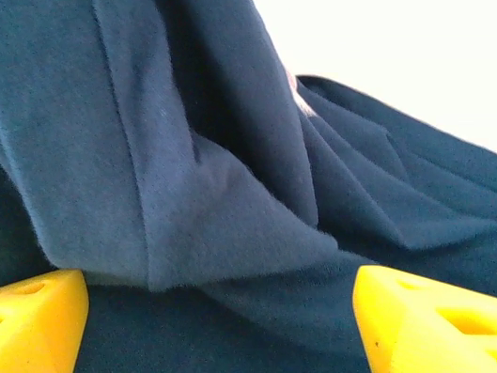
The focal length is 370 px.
**Question:** Does reaching the navy cloth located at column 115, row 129 mean moving the hand left or right?
**Answer:** Left

**Question:** What distance is the navy cloth from the camera at?
**Answer:** 8 cm

